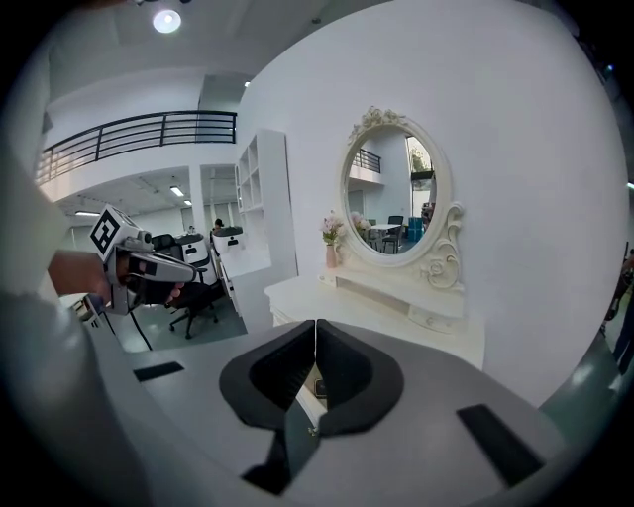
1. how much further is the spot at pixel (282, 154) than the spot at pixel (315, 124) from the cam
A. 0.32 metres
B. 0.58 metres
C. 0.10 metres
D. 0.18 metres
A. 0.32 metres
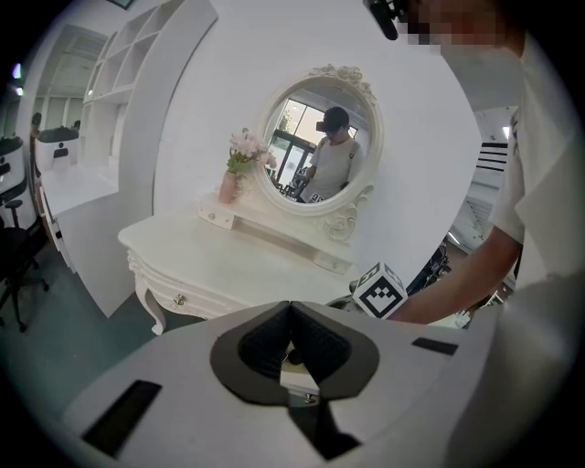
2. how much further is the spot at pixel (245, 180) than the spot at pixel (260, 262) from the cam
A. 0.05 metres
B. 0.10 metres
B. 0.10 metres
